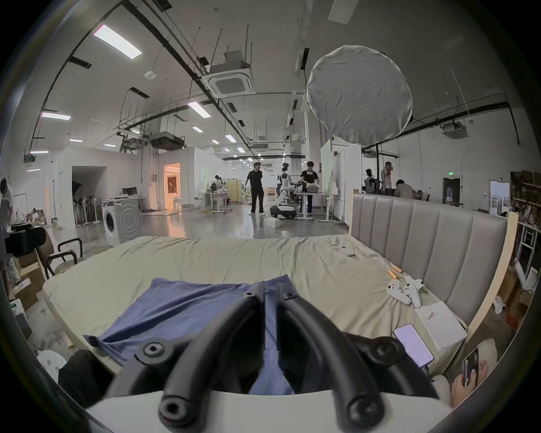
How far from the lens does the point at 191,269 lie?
2.333 ft

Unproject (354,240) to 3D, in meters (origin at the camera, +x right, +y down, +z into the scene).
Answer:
(0.616, 0.174, 1.065)

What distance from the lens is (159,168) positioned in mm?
6507

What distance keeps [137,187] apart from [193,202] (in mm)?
3148

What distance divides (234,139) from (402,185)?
7378mm

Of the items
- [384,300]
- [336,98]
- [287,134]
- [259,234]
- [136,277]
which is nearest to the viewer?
[384,300]

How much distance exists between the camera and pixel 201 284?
0.591 m

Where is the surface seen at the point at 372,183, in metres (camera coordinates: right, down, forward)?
(3.163, -1.019, 4.287)

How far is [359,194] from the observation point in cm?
107.2

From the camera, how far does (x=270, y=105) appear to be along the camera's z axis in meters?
6.424

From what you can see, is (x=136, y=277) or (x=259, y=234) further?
(x=259, y=234)

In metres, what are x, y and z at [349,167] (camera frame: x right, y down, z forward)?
(1.638, -1.026, 2.955)

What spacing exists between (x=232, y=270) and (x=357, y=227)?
922 millimetres

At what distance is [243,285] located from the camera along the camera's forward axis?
1.969 feet

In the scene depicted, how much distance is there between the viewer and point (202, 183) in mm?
7261

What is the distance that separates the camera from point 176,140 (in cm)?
597.5

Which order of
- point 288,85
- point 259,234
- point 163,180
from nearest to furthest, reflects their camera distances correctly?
point 259,234
point 288,85
point 163,180

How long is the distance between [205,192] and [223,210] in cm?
161.9

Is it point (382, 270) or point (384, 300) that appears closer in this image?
point (384, 300)

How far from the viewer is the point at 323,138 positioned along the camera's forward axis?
5579 mm

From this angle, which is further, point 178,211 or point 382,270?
point 178,211

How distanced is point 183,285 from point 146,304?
0.184 metres

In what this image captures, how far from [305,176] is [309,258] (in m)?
3.931
